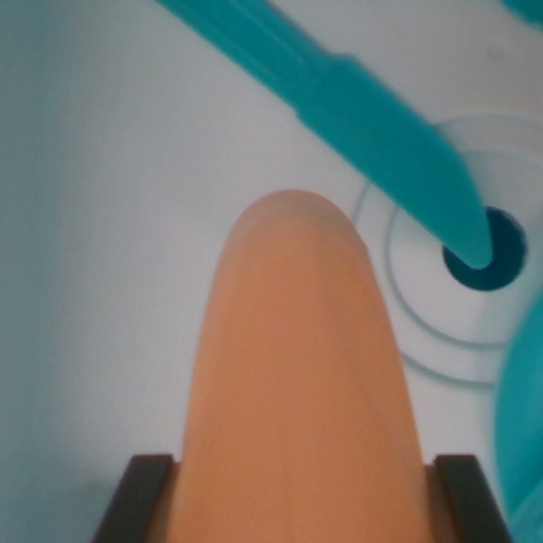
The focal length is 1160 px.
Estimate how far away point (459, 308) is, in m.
0.252
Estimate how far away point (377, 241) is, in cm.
25.1
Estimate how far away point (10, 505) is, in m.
0.234
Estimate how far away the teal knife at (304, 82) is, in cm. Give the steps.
True span ~ 1.4 cm
Edge pixels: (287, 103), (330, 52)
Span in pixels = sqrt((330 - 287)**2 + (103 - 52)**2) = 67 px
Depth = focal length * true span / span in pixels = 1160 * 1.4 / 67 = 24.2 cm
